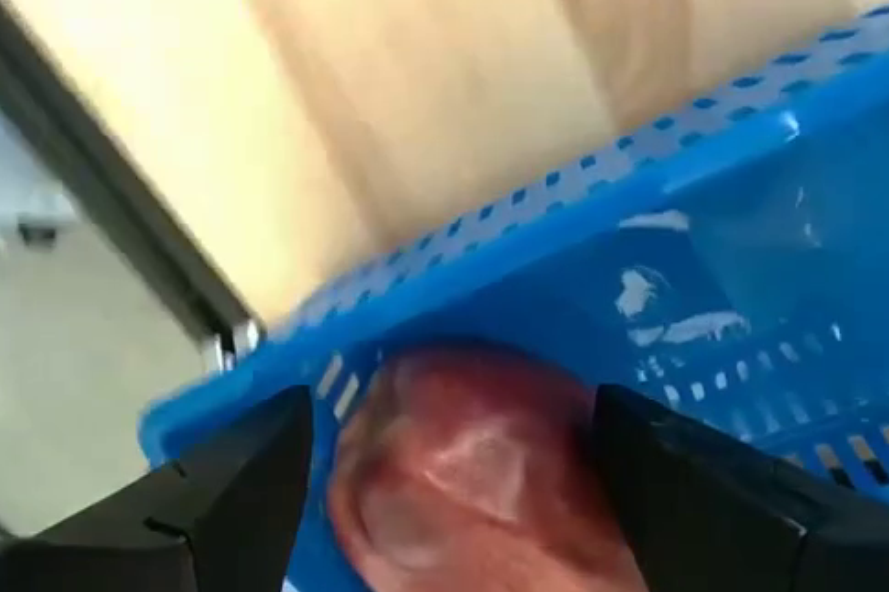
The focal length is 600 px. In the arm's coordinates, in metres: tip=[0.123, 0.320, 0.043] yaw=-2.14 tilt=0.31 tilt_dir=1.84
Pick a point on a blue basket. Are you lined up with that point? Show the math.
Blue basket: pixel (708, 338)
Where the gripper would land: (469, 420)
Offset right in the image ≈ 0.053 m
Offset up in the image ≈ -0.008 m, ignoring height (the point only appears above the landing spot because of the viewpoint)
Image right, in the arm's axes = (cos(yaw), sin(yaw)) = (cos(-2.14), sin(-2.14)) = (-0.539, -0.842)
Image up, in the arm's axes = (-sin(yaw), cos(yaw)) = (0.842, -0.539)
Move = offset right × image right + offset up × image up = 0.053 × (-0.539, -0.842) + (-0.008) × (0.842, -0.539) = (-0.035, -0.040) m
Target = tip + move = (0.123, 0.320) + (-0.035, -0.040) = (0.088, 0.280) m
Length of the move = √((-0.035)² + (-0.040)²) = 0.053 m
Lined up (within 0.02 m)? 0.053 ≥ 0.02, so no
